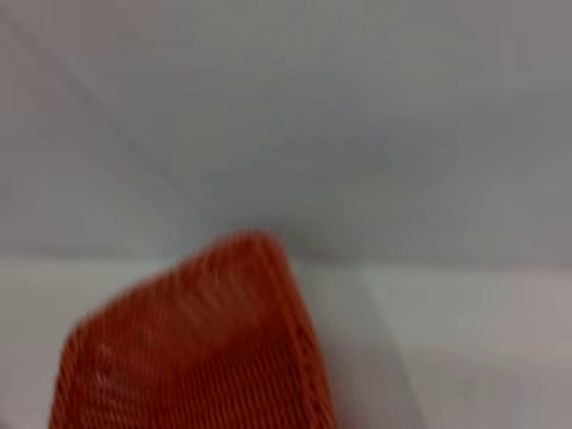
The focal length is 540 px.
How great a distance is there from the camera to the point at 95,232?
1.948ft

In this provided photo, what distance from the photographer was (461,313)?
45.5 cm

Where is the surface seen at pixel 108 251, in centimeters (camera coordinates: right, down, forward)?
(-21.2, 4.1, 62.9)

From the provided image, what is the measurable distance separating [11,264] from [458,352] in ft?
1.935

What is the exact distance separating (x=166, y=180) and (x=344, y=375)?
0.745ft

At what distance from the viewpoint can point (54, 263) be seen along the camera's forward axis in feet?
2.309

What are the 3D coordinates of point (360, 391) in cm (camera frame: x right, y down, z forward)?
(5.7, 14.7, 45.3)

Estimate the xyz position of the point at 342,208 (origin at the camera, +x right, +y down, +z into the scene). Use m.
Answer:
(0.041, -0.006, 0.434)

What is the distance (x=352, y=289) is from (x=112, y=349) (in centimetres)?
22.9

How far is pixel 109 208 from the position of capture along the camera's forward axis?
1.764 ft

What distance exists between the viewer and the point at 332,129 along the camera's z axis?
0.357 metres

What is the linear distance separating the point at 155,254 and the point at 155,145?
0.207 metres

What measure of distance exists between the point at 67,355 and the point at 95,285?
177mm

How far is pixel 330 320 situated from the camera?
1.663 feet

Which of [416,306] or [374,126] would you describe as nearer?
[374,126]

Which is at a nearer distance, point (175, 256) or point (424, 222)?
point (424, 222)

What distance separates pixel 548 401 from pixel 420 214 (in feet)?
0.523

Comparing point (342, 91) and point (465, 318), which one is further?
point (465, 318)

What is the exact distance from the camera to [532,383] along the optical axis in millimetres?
400

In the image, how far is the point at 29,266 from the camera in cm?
72.0

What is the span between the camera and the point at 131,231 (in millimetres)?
566
